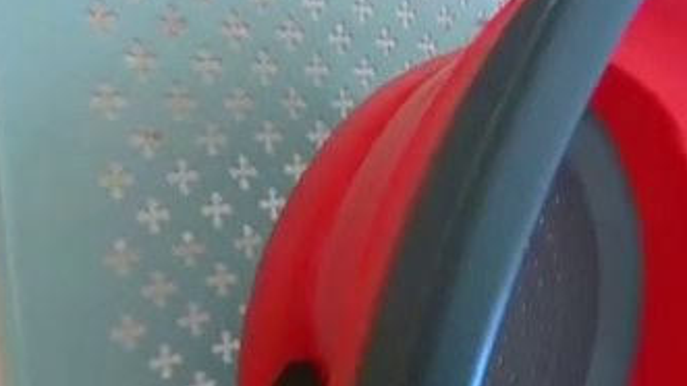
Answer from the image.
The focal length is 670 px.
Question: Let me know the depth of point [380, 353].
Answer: Roughly 0.07 m from the viewpoint.

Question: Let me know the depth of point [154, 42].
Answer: Roughly 0.14 m from the viewpoint.

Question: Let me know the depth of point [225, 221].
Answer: Roughly 0.15 m from the viewpoint.

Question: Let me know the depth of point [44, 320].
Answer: Roughly 0.12 m from the viewpoint.

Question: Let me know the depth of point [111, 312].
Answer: Roughly 0.13 m from the viewpoint.

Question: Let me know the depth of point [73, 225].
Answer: Roughly 0.13 m from the viewpoint.

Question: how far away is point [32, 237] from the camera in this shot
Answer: The depth is 0.12 m.

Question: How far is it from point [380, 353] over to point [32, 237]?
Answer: ~0.09 m

